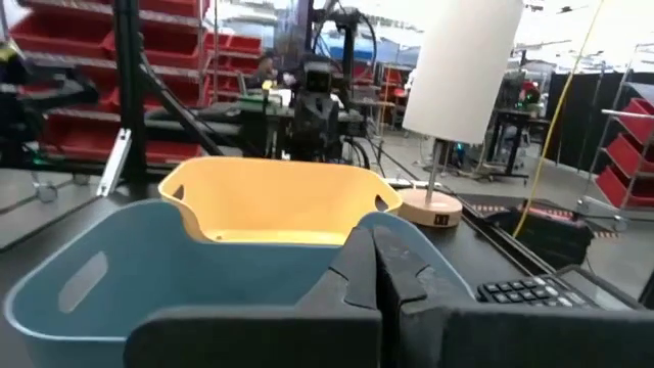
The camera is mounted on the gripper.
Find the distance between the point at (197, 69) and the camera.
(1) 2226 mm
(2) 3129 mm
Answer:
(1)
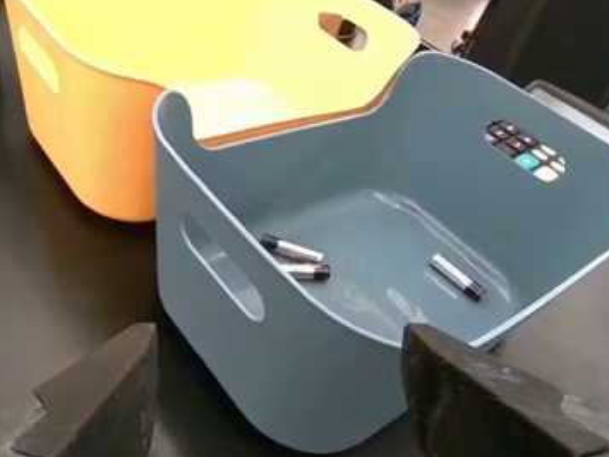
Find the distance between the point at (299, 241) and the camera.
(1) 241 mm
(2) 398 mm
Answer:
(2)
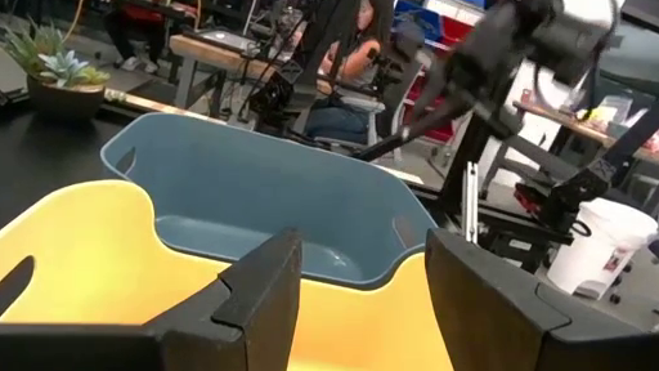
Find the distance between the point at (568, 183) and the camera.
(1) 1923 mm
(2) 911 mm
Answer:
(2)
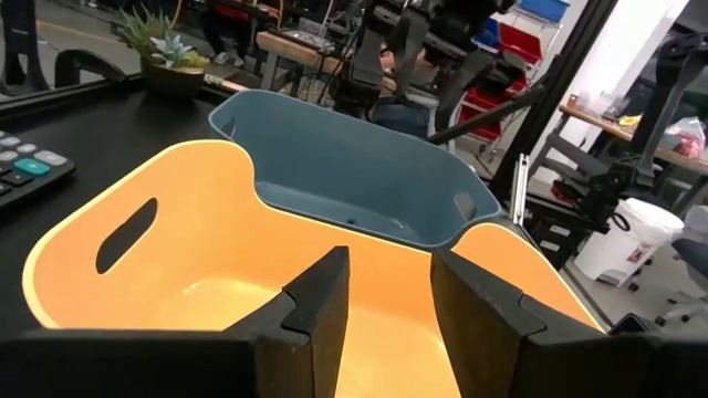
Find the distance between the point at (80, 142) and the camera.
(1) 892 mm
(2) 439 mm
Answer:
(2)
